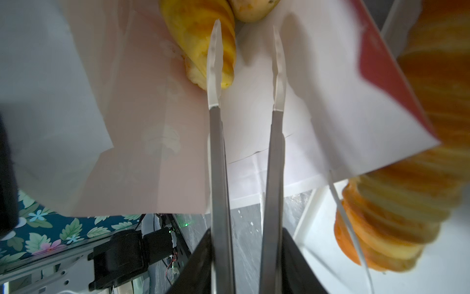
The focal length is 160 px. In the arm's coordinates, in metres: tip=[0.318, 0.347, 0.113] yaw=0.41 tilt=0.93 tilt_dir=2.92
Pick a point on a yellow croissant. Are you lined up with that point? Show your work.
Yellow croissant: pixel (195, 38)
Spot straight below the gripper: (312, 202)
Gap right in the image ≈ -0.059 m
Gap up in the image ≈ 0.135 m
Image right, in the arm's axes = (cos(yaw), sin(yaw)) = (cos(0.41), sin(0.41)) = (0.917, 0.399)
Image up, in the arm's axes = (-sin(yaw), cos(yaw)) = (-0.399, 0.917)
Move = gap right · image right + gap up · image up = -0.059 · (0.917, 0.399) + 0.135 · (-0.399, 0.917) = (-0.108, 0.100) m
Goal = tip + move = (0.318, 0.347) + (-0.108, 0.100) = (0.210, 0.447) m
Length of the move = √((-0.108)² + 0.100²) = 0.147 m
Lined up (within 0.02 m)? 0.147 ≥ 0.02, so no
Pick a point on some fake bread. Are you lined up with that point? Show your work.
Fake bread: pixel (396, 216)
Spot straight below the gripper: (312, 202)
Gap right in the image ≈ 0.060 m
Gap up in the image ≈ 0.010 m (measured in the arm's xy plane; from this camera angle, the point appears below the landing spot)
Image right, in the arm's axes = (cos(yaw), sin(yaw)) = (cos(0.41), sin(0.41)) = (0.917, 0.399)
Image up, in the arm's axes = (-sin(yaw), cos(yaw)) = (-0.399, 0.917)
Move = gap right · image right + gap up · image up = 0.060 · (0.917, 0.399) + 0.010 · (-0.399, 0.917) = (0.051, 0.033) m
Goal = tip + move = (0.318, 0.347) + (0.051, 0.033) = (0.369, 0.380) m
Length of the move = √(0.051² + 0.033²) = 0.061 m
Lined up (within 0.02 m)? 0.061 ≥ 0.02, so no
